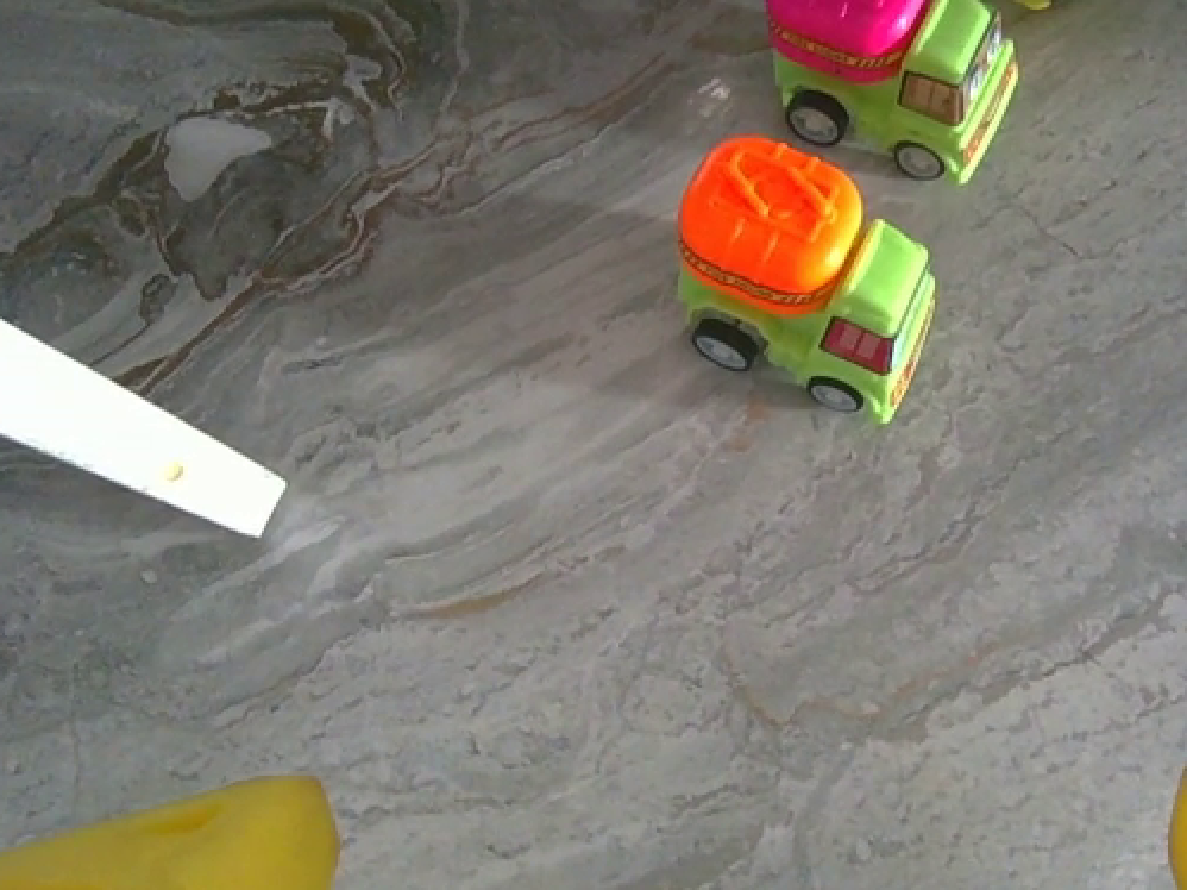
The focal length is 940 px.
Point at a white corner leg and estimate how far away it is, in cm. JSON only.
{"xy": [24, 393], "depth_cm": 10.9}
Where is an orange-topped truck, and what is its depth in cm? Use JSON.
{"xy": [807, 286], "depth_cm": 15.4}
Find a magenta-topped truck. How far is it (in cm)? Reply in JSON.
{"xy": [893, 55], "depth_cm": 17.3}
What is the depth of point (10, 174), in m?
0.191
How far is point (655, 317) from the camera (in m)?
0.186
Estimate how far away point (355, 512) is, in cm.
17.4
